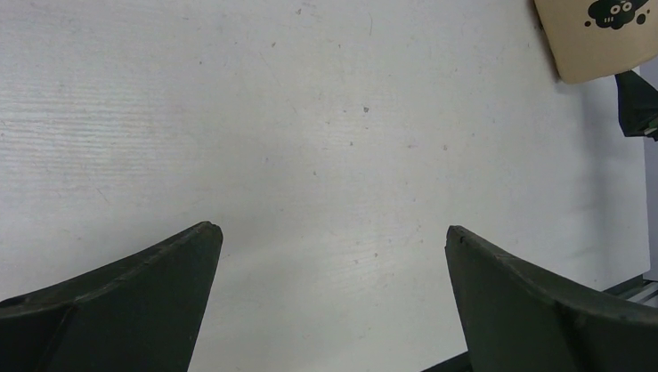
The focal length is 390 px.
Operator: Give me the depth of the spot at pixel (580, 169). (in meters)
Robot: 0.484 m.
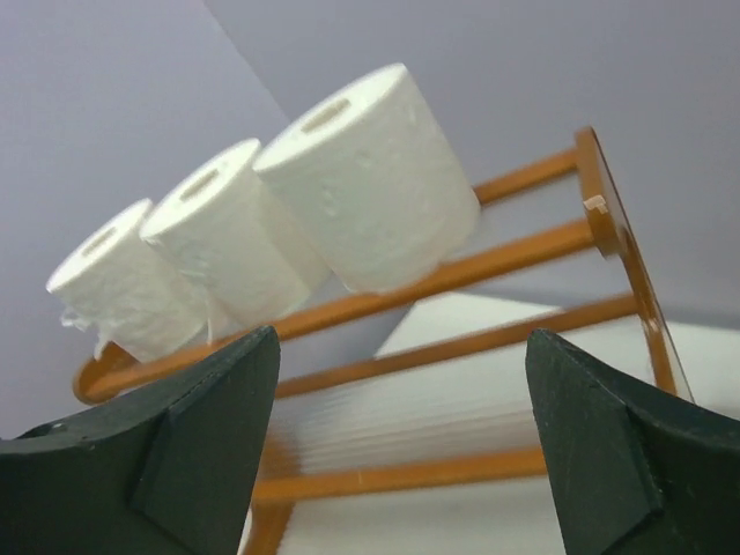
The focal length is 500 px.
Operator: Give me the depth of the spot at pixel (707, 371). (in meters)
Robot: 0.456 m.
